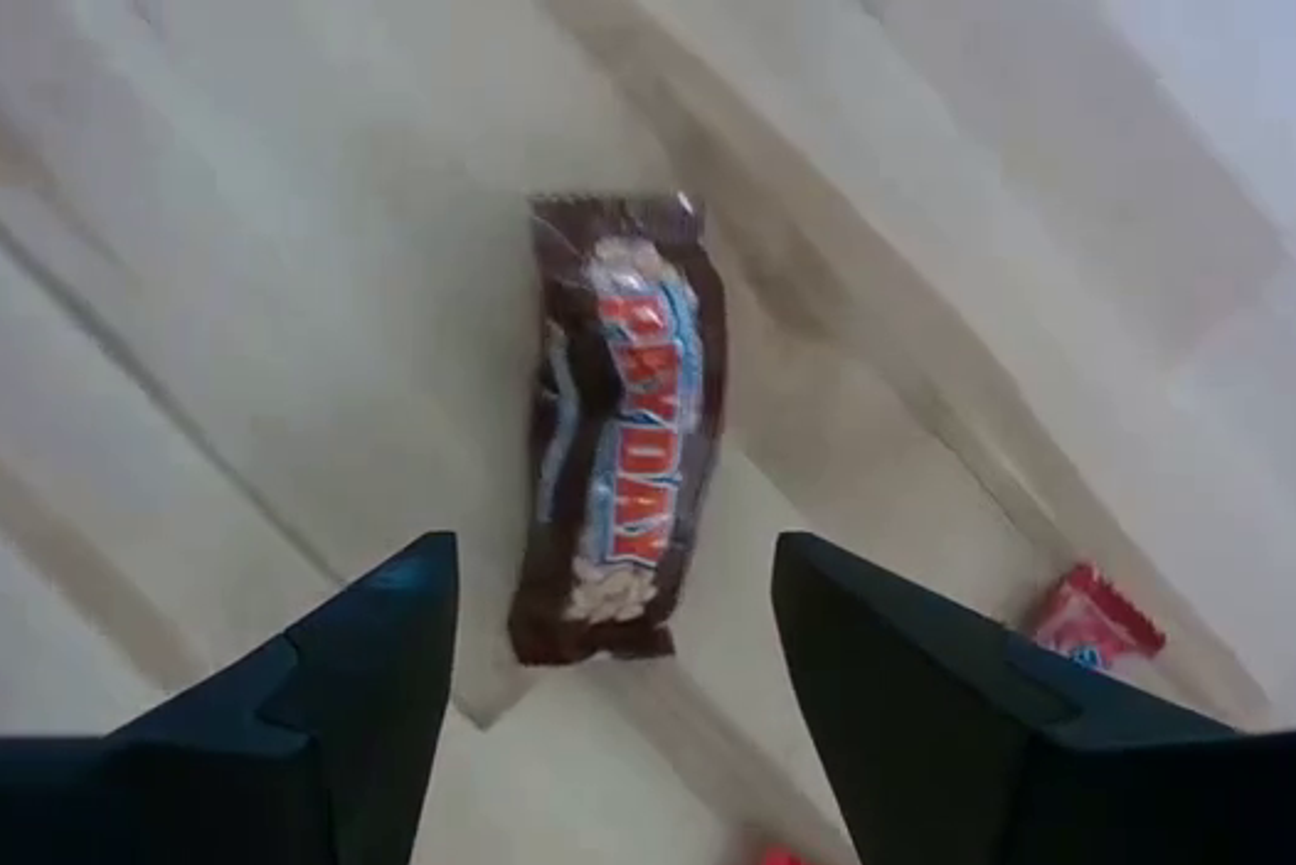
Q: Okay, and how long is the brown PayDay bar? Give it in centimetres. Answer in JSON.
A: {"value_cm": 9.3}
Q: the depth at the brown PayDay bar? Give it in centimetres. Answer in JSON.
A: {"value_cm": 15.3}
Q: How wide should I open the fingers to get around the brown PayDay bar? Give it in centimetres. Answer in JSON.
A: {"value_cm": 3.8}
